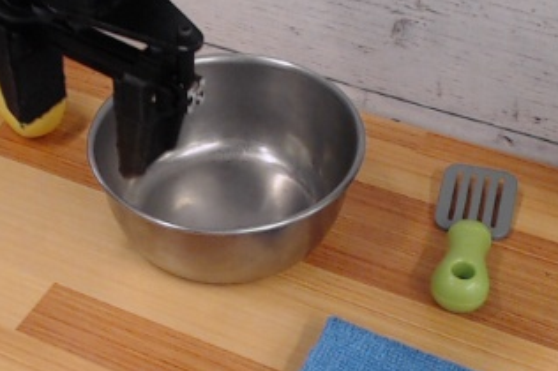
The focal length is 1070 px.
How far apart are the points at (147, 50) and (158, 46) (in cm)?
0.4
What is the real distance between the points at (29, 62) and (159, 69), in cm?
7.1
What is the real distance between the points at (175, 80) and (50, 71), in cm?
7.9
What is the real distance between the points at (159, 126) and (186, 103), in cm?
3.3
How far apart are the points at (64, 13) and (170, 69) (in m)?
0.041
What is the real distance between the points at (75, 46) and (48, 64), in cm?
3.9
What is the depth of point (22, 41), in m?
0.405
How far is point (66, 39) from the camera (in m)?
0.389
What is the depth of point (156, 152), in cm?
40.8
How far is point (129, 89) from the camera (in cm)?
36.8
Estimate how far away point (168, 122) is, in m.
0.404
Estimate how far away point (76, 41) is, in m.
0.386
